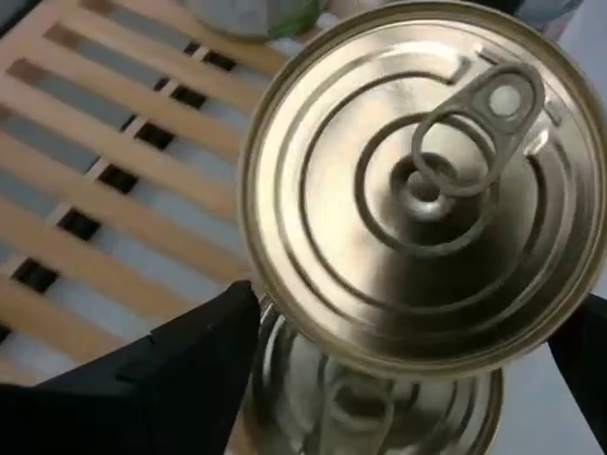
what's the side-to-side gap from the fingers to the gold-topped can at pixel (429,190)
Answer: right 0.6cm
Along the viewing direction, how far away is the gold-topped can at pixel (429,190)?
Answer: approximately 9.8cm
